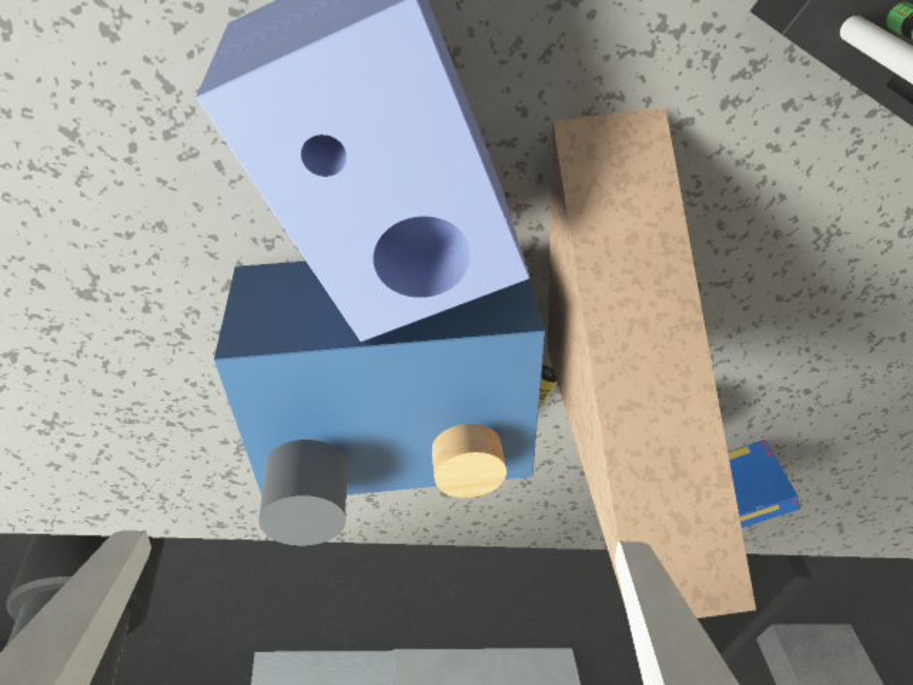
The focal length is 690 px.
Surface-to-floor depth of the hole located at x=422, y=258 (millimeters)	32
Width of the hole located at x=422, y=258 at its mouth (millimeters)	36
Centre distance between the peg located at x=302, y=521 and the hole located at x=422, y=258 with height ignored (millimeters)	133
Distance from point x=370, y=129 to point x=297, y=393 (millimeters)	127
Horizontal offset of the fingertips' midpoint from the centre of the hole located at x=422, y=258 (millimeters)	39
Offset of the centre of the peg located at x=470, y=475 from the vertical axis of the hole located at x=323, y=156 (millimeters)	165
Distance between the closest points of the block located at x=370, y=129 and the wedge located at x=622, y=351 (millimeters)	23
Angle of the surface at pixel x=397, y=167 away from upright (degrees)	90
